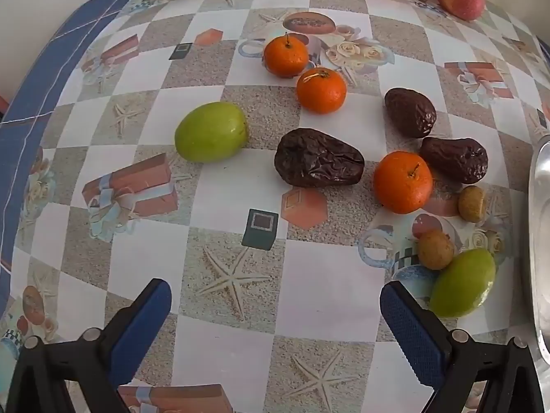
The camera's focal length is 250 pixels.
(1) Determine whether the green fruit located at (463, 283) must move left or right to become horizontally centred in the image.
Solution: left
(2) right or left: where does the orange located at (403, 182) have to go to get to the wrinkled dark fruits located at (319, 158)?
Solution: left
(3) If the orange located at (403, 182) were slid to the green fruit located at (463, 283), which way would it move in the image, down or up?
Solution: down
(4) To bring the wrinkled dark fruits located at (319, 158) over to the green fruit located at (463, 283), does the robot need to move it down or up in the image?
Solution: down
